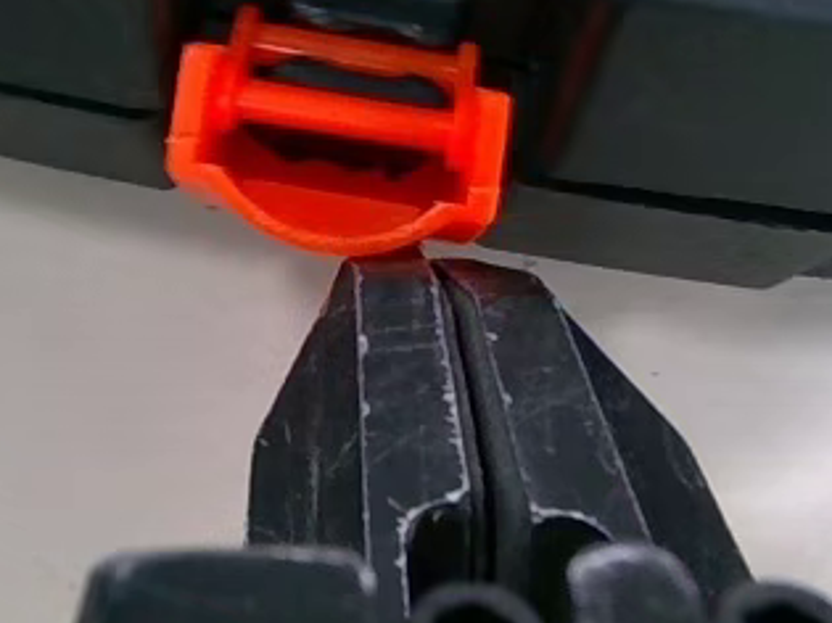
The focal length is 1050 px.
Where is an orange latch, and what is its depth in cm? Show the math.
Pixel: (344, 175)
Edges: (175, 111), (503, 167)
Size in pixels = √((503 − 175)² + (167 − 111)²) = 333 px
True size ≈ 2.6 cm
Depth = focal length × true size ÷ size in pixels = 1050 × 2.6 ÷ 333 = 8.2 cm
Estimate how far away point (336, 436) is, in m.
0.070
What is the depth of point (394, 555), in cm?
6.0
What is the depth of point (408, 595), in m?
0.061
